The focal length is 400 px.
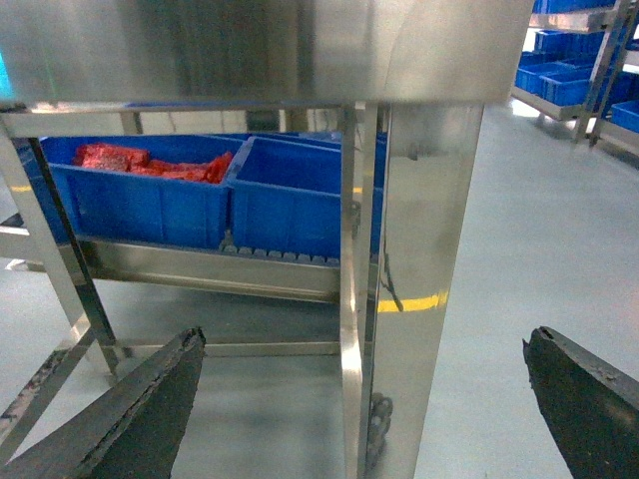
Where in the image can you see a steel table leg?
[419, 300]

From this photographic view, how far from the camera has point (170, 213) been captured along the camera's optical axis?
35.57 inches

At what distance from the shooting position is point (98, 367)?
91.6 cm

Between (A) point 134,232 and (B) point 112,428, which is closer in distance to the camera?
(B) point 112,428

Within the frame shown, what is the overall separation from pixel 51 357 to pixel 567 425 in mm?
937

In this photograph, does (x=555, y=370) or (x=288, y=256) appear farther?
(x=288, y=256)

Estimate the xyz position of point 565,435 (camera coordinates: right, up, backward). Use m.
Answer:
(0.052, -0.041, -0.087)

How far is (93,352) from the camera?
887 millimetres

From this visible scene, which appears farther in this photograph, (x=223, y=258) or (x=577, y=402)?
(x=223, y=258)

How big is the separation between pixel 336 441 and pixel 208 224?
56.0cm

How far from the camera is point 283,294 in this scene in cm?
97.5

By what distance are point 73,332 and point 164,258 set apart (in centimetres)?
23.5

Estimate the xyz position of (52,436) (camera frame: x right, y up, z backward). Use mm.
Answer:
(-45, -31, -66)

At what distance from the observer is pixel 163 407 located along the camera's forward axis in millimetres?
82

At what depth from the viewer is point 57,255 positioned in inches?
30.37

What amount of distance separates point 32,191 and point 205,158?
0.520 meters

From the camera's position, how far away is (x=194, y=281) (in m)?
0.949

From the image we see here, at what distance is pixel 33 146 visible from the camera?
0.702 metres
